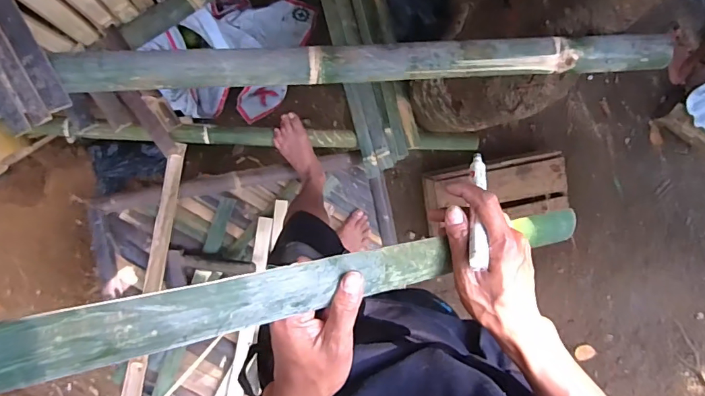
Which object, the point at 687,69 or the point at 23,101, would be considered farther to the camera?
the point at 687,69

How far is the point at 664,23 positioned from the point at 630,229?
96.0cm

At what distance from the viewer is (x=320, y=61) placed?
0.623 meters

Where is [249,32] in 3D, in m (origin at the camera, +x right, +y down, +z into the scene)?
(-0.391, -0.630, 1.708)

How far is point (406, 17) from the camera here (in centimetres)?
168.5

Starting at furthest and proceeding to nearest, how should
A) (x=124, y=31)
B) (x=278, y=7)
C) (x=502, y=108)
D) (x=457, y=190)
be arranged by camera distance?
(x=278, y=7), (x=124, y=31), (x=502, y=108), (x=457, y=190)

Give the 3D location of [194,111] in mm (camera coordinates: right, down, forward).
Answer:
(-608, -334, 1739)

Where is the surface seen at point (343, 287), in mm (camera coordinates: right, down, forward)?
(-7, 67, 343)

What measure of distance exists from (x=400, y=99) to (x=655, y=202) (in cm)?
158.3

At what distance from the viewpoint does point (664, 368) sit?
85.71 inches

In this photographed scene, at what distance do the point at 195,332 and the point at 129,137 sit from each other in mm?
1058

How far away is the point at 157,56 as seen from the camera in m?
0.603

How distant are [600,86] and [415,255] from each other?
2.023 meters

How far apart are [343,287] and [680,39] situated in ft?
7.946

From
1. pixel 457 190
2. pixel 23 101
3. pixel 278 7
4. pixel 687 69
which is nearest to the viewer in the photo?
pixel 457 190

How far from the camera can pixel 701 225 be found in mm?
2136

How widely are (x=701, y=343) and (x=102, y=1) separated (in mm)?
2762

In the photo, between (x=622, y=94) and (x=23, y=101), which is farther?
(x=622, y=94)

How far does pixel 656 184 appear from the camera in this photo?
2.123 m

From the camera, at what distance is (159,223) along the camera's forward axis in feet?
4.170

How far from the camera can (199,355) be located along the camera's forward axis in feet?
4.281

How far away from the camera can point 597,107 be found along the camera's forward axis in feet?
6.720

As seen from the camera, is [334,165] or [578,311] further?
[578,311]
